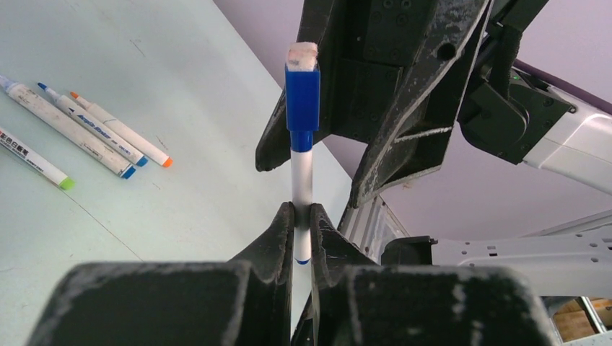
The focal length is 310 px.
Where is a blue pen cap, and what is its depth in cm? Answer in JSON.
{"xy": [302, 82], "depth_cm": 10.5}
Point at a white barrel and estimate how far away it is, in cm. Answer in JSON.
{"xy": [19, 93], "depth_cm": 25.8}
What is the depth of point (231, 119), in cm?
46.5
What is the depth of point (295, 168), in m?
0.13
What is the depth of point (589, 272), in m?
0.30
